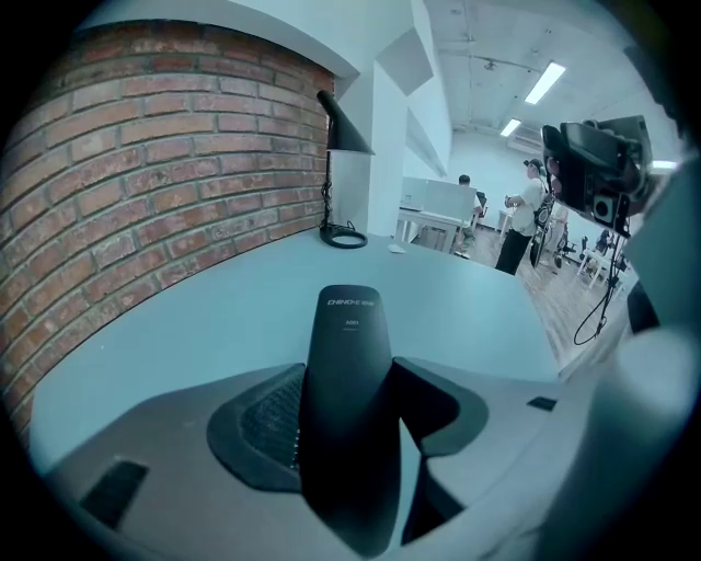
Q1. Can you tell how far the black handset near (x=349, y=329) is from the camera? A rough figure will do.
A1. Approx. 10 cm.

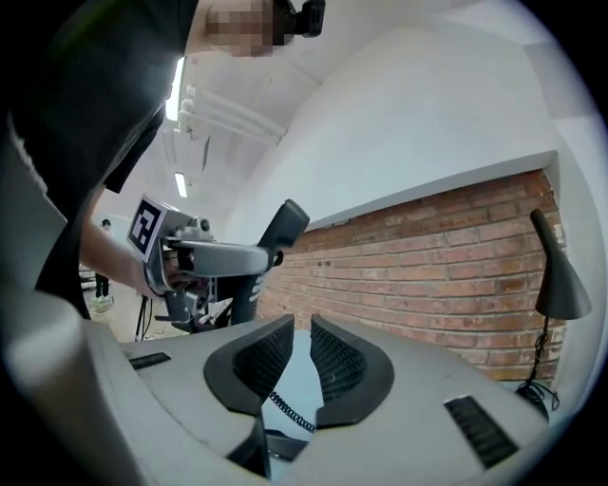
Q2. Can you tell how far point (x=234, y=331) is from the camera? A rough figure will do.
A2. Approx. 7 cm.

